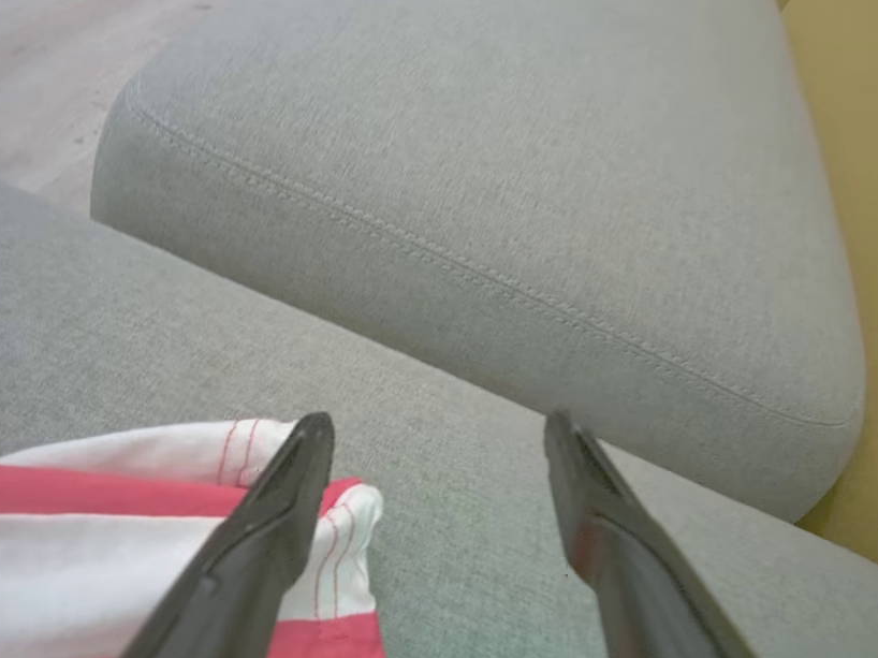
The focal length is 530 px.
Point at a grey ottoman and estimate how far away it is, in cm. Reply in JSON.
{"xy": [496, 171], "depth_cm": 32.9}
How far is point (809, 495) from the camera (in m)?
0.35
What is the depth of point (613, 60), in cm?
43.9
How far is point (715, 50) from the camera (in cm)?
55.1
